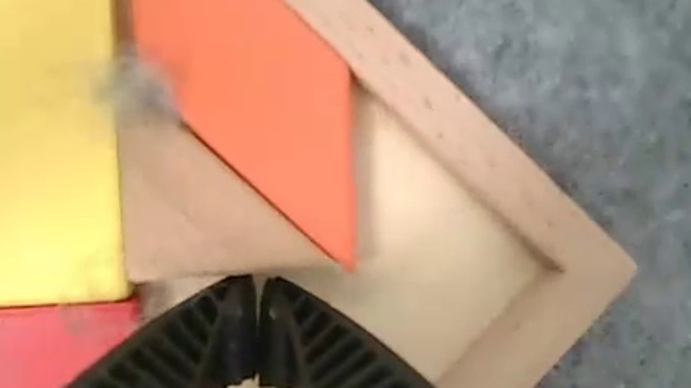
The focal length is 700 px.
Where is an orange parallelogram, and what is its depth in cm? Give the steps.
Location: (238, 76)
Edges: (184, 119), (292, 11)
Apparent span = sqrt((292 - 184)^2 + (119 - 11)^2) = 153 px
Real span: about 2.5 cm
Distance from the camera = focal length * real span / apparent span = 700 * 2.5 / 153 = 11.4 cm
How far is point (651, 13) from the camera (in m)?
0.128
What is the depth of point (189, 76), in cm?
11.5
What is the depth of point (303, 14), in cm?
11.6
